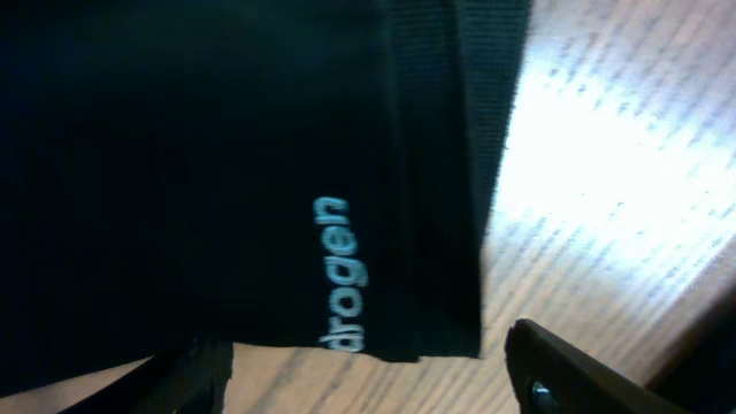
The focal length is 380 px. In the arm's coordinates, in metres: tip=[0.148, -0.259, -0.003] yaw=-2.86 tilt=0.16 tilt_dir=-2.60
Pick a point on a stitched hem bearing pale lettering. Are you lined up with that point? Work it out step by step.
Stitched hem bearing pale lettering: pixel (335, 270)
Going straight down, the gripper lands at: (366, 339)
Offset right in the picture ~ -0.008 m
Offset up in the picture ~ 0.025 m
Picture right, in the arm's axes = (cos(yaw), sin(yaw)) = (cos(-2.86), sin(-2.86)) = (-0.961, -0.278)
Picture up, in the arm's axes = (-sin(yaw), cos(yaw)) = (0.278, -0.961)
Move = offset right * picture right + offset up * picture up = -0.008 * (-0.961, -0.278) + 0.025 * (0.278, -0.961) = (0.015, -0.022) m
Target = tip + move = (0.148, -0.259) + (0.015, -0.022) = (0.163, -0.281) m
Length of the move = sqrt(0.015**2 + (-0.022)**2) = 0.027 m
Lined up (within 0.02 m)? 0.027 >= 0.02, so no
